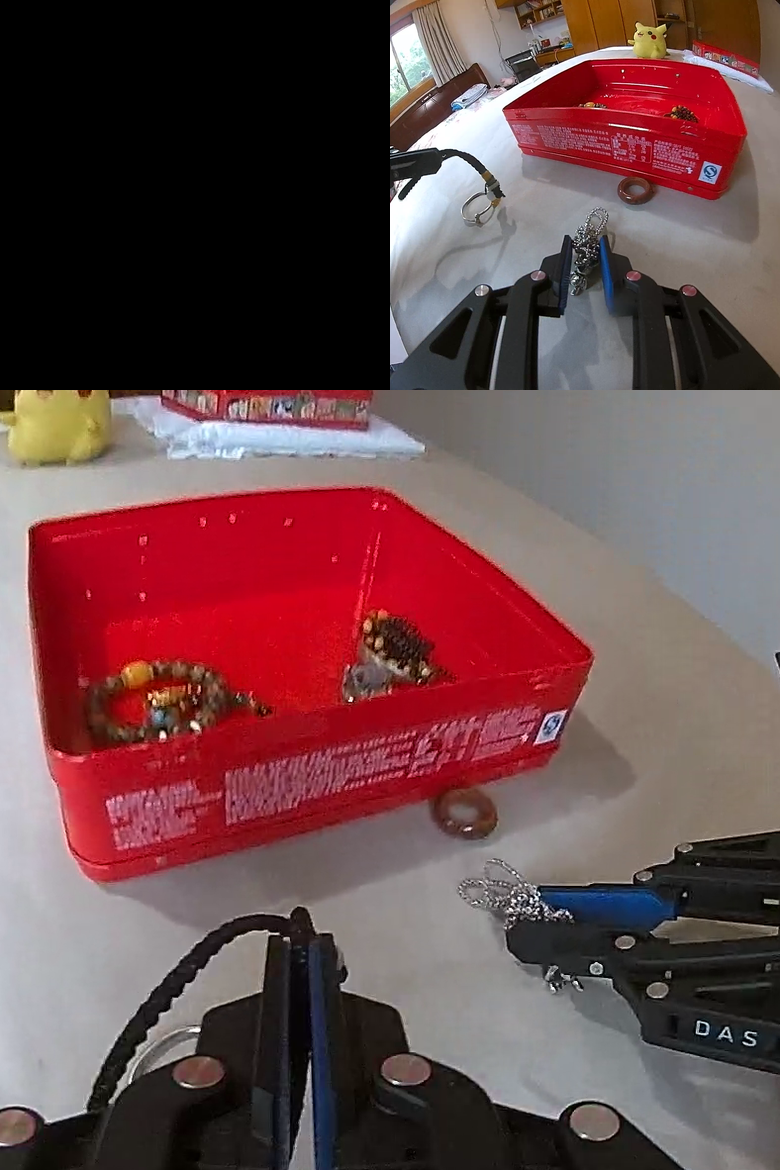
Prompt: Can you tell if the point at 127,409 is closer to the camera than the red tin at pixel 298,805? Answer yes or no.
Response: No

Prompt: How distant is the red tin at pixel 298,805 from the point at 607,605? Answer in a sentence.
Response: A straight line from the point at 607,605 to the red tin at pixel 298,805 would be 38.2 cm long.

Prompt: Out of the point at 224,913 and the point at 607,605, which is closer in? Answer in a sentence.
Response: Measured from the camera, the closer of the point at 224,913 and the point at 607,605 is the point at 224,913.

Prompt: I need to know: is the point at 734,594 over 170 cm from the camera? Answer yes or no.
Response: No

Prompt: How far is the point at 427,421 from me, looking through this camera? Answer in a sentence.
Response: The range from the camera to the point at 427,421 is 166.8 cm.

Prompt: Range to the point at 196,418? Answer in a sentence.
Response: By my estimate, the point at 196,418 is 67.8 cm from the camera.

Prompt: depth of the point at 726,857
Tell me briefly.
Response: The point at 726,857 sits 21.7 cm from the camera.

